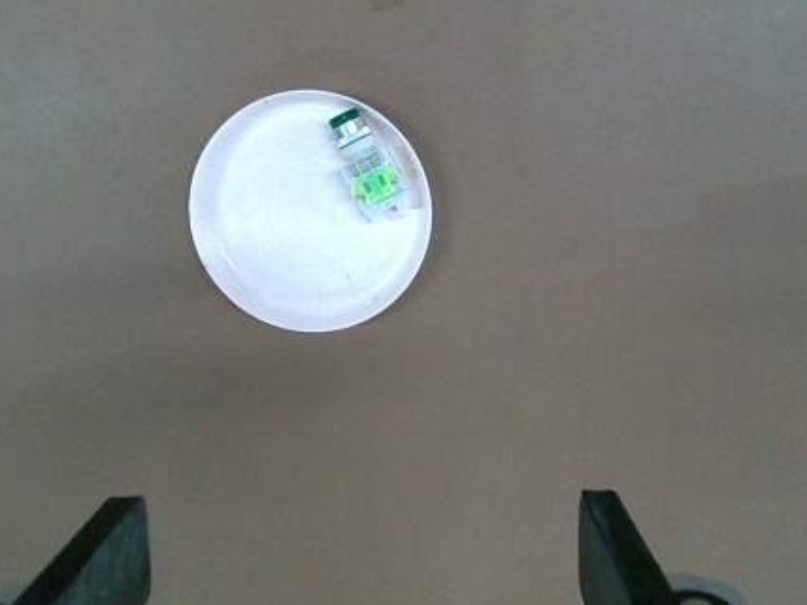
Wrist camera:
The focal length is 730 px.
The green-and-white component sideways from the fingers: how far? [centimetres] It comes to 2.5 centimetres left.
Looking at the wrist feed, should the fingers be moved up or down to point at the green-and-white component? Move the hand up.
What depth would a depth sensor at the camera report for the green-and-white component? [centimetres] It's about 53.3 centimetres away.
how far left-right is the pink plate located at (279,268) relative to the hand
[centimetres] From here, 9.6 centimetres left.
